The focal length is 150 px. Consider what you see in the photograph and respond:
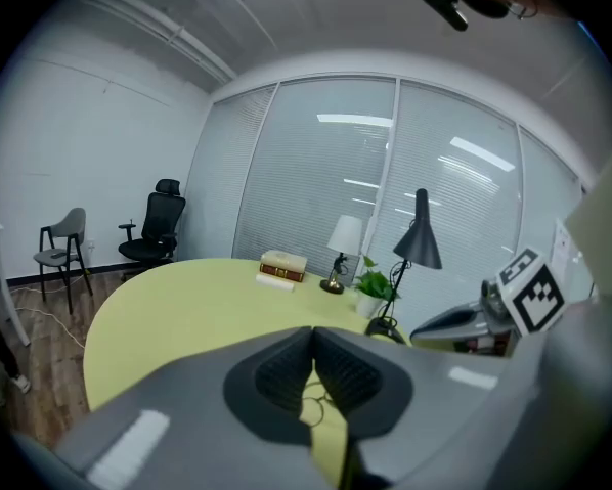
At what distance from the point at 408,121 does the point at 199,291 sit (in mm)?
1529

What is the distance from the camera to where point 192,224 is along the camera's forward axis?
1.63m

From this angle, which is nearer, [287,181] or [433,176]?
[433,176]

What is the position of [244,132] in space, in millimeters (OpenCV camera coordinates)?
(-626, -1143, 1310)

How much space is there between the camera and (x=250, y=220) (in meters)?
1.28

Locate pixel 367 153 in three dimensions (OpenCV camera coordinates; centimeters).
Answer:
(41.6, -62.1, 92.1)

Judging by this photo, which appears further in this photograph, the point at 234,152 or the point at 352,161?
the point at 234,152

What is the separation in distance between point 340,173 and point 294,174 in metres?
0.35

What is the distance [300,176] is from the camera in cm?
110.2

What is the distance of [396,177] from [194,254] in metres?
2.13

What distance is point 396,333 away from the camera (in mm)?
431

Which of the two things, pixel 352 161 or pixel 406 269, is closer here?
pixel 406 269

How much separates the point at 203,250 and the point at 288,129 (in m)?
1.50

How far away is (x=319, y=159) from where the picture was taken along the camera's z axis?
1044mm

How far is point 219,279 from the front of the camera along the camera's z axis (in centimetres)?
55.5

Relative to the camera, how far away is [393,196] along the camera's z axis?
880 mm

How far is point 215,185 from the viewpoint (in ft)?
4.78
